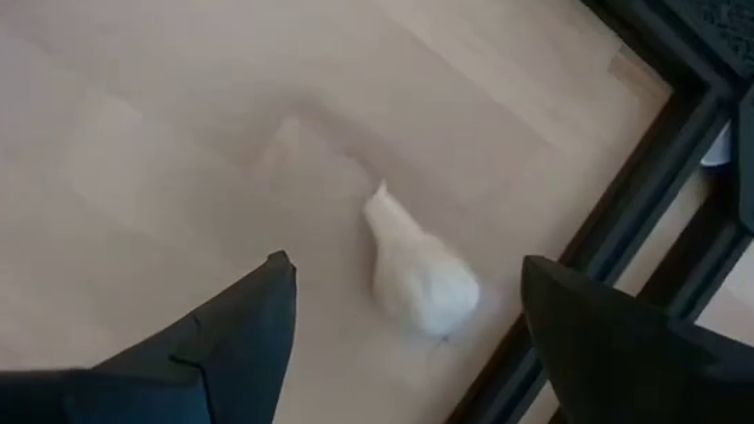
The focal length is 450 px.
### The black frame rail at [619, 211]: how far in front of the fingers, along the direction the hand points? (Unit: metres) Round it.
0.12 m

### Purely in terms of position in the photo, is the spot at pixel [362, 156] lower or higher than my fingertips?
higher

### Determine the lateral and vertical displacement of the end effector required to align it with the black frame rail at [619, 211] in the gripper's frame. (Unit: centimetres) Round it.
right by 12 cm, down by 3 cm

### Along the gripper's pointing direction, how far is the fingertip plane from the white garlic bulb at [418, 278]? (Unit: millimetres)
73 mm

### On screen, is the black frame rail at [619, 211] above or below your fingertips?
above

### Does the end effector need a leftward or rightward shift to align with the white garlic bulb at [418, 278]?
right

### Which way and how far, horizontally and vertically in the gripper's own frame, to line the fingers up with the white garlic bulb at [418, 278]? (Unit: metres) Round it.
right by 0.01 m, down by 0.04 m

